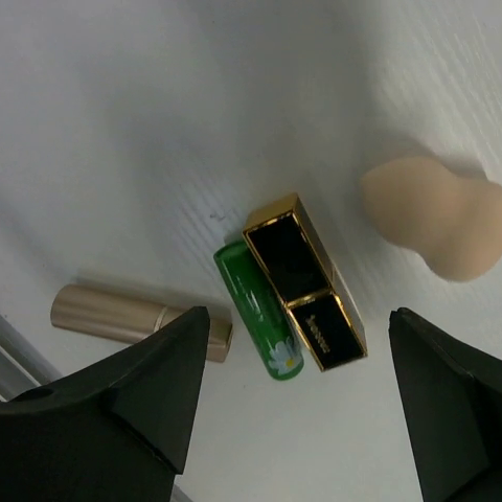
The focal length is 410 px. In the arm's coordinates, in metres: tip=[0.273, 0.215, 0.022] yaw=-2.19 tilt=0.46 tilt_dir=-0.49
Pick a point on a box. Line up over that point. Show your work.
Box: pixel (284, 245)
Where the gripper would land: (301, 290)
Error right in the picture: about -0.007 m
Error up in the picture: about 0.020 m
Picture right, in the arm's axes = (cos(yaw), sin(yaw)) = (cos(-2.19), sin(-2.19)) = (-0.580, -0.814)
Picture up, in the arm's axes = (-sin(yaw), cos(yaw)) = (0.814, -0.580)
Move = error right * picture right + error up * picture up = -0.007 * (-0.580, -0.814) + 0.020 * (0.814, -0.580) = (0.020, -0.006) m
Target = tip + move = (0.273, 0.215) + (0.020, -0.006) = (0.293, 0.209) m
Length of the move = sqrt(0.020^2 + (-0.006)^2) = 0.021 m
Lined up before moving (within 0.02 m)? 0.021 >= 0.02, so no
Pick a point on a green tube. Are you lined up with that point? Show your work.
Green tube: pixel (257, 303)
Where the gripper would land: (301, 290)
Error right in the picture: about -0.019 m
Error up in the picture: about -0.009 m
Picture right, in the arm's axes = (cos(yaw), sin(yaw)) = (cos(-2.19), sin(-2.19)) = (-0.580, -0.814)
Picture up, in the arm's axes = (-sin(yaw), cos(yaw)) = (0.814, -0.580)
Move = error right * picture right + error up * picture up = -0.019 * (-0.580, -0.814) + (-0.009) * (0.814, -0.580) = (0.004, 0.021) m
Target = tip + move = (0.273, 0.215) + (0.004, 0.021) = (0.277, 0.236) m
Length of the move = sqrt(0.004^2 + 0.021^2) = 0.021 m
Lined up (within 0.02 m)? 0.021 >= 0.02, so no
